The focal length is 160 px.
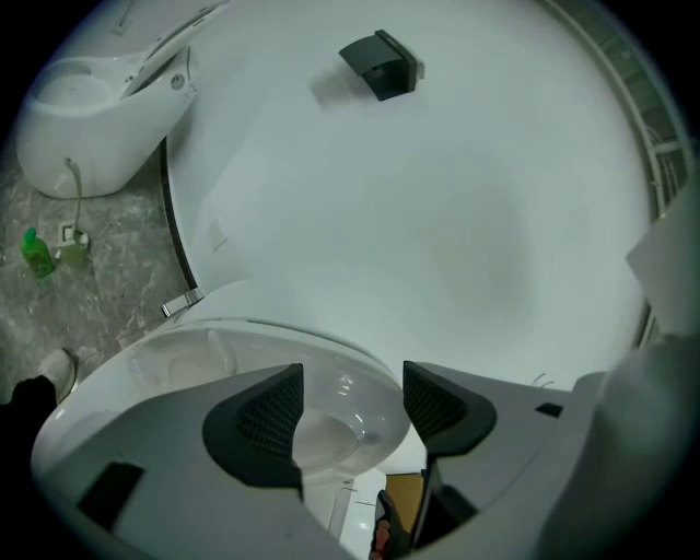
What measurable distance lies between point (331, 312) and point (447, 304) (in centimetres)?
31.5

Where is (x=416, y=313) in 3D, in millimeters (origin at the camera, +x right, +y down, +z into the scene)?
(170, 86, 415)

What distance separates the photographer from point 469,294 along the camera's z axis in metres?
0.372

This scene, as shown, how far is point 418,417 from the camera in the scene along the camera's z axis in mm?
69

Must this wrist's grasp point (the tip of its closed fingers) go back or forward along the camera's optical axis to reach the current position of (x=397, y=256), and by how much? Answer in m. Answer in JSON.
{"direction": "forward", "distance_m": 0.277}

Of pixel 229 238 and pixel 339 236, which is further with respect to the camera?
pixel 229 238

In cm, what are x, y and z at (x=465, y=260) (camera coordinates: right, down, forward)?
(27.6, -4.9, 35.4)

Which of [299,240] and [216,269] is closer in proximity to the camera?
[299,240]

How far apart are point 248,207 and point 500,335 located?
2.781 ft

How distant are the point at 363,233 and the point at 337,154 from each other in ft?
0.693

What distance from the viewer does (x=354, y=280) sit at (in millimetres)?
425

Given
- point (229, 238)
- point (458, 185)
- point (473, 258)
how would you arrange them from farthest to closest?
point (229, 238), point (473, 258), point (458, 185)

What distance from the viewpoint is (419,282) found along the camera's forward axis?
392 mm

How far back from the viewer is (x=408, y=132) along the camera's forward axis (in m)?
0.301

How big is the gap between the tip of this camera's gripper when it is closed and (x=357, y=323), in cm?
35.3

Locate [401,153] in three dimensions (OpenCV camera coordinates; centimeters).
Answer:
(11.7, -29.6, 32.0)

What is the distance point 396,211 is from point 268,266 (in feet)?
1.279

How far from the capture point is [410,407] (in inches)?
3.09

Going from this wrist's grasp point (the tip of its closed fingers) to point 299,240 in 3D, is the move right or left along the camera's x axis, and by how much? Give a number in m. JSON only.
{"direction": "left", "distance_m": 0.149}

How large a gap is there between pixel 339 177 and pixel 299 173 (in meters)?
0.114

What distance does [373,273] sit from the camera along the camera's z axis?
41.1cm

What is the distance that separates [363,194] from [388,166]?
88 mm

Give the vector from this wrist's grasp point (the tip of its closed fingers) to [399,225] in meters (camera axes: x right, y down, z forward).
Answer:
(0.104, -0.182, 0.257)

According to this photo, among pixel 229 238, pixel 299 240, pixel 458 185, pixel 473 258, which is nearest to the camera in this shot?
pixel 458 185

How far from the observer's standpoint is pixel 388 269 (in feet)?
1.311

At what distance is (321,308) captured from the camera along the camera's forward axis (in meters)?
0.469

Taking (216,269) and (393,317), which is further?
(216,269)
